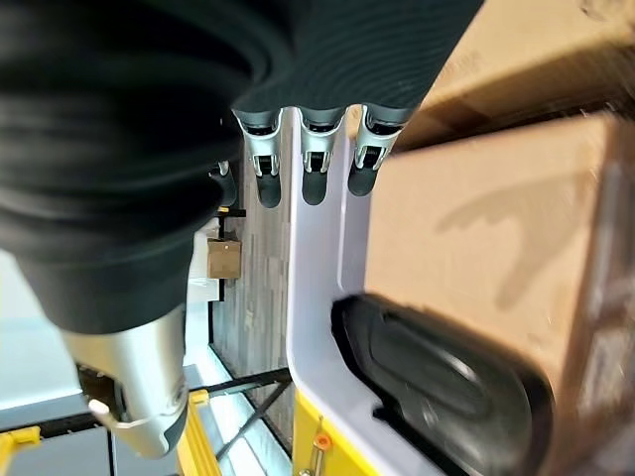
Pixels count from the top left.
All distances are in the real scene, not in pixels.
the spot at pixel (511, 144) to the spot at pixel (478, 259) straight line	11.0 cm
the spot at pixel (504, 372) depth from viewpoint	27.6 cm
3D distance between the spot at pixel (444, 189) and the spot at pixel (615, 244)	15.0 cm
